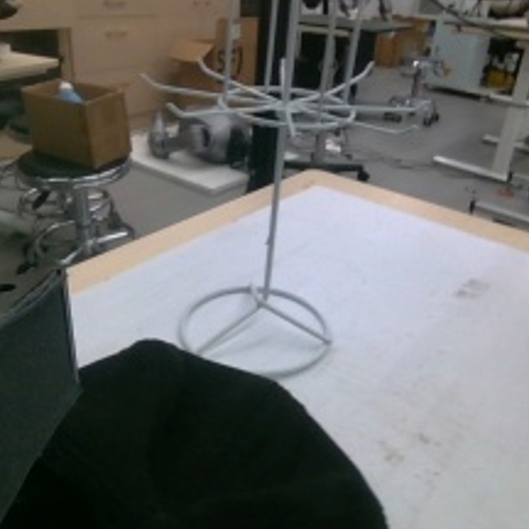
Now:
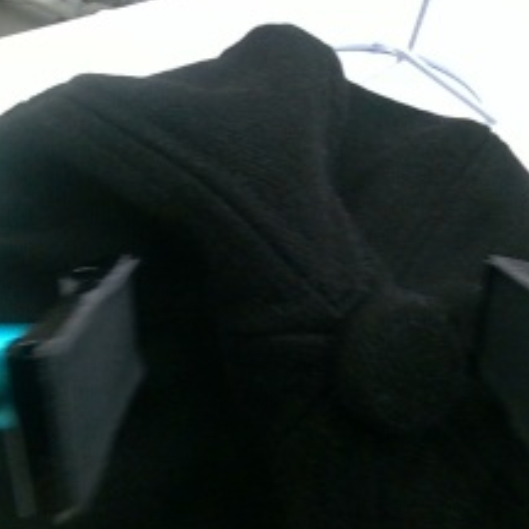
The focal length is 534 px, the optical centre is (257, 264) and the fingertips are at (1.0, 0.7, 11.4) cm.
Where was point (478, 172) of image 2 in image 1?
[258, 418]
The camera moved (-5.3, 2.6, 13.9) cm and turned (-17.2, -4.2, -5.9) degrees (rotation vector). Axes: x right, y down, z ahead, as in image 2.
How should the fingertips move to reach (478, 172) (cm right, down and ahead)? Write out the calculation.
In image 1: (258, 418)
Lens distortion: small
Corrected for the turn = (258, 418) rotated by (17.2, 4.2, 5.9) degrees = (289, 255)
Parallax in x = 289 - 478 = -189 px
Pixels from centre = 289 - 257 = 32 px
Depth = (focal length × move right - pixels from centre × move ahead) / parallax = (534 × (-5.3) - 32 × 13.9) / (-189) = (-2830.2 - 444.8) / (-189) = -3275 / (-189) = 17.3 cm
Right of the camera = (x - centre x) × depth / focal length = (478 - 257) × 17.3 / 534 = 7.2 cm
Down from the camera = (y - centre y) × depth / focal length = (172 - 264) × 17.3 / 534 = -3.0 cm
Offset = (right, down, depth) - fingertips = (7.2, -3.0, 17.3) - (1.0, 0.7, 11.4) = (6.2, -3.7, 5.9) cm
Between the fingers? no
